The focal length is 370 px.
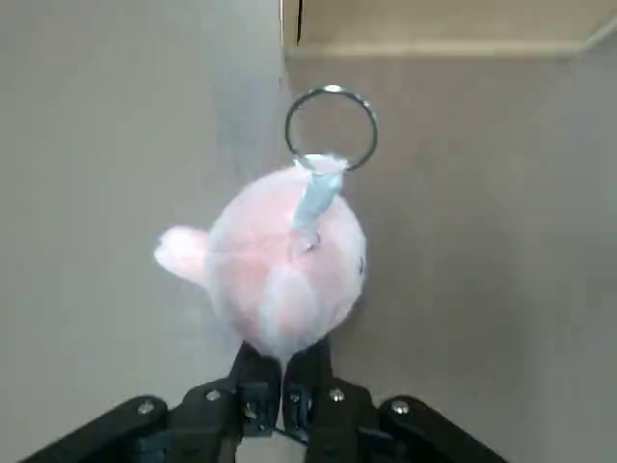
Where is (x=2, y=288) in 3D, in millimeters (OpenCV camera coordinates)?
(-285, 49, 341)

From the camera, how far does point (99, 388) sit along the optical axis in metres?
0.336

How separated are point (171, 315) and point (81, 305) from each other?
83mm

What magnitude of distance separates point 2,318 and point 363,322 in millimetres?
333

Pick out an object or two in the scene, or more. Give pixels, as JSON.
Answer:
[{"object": "pink doll", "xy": [284, 275]}]

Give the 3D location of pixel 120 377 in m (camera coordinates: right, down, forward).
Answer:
(-0.174, 0.130, 0.338)

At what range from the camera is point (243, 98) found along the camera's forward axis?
1.248ft

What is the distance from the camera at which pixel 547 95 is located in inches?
15.92

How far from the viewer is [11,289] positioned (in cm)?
34.1

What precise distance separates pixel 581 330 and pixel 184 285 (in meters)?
0.395

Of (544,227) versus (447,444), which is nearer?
(447,444)

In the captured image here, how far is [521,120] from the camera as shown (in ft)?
1.307

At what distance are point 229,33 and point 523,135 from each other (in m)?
0.330

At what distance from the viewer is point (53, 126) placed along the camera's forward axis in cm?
36.3

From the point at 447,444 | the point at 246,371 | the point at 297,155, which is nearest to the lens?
the point at 447,444

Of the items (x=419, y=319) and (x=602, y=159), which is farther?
(x=602, y=159)

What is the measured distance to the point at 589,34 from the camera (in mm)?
392

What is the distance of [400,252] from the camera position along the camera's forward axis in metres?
0.370
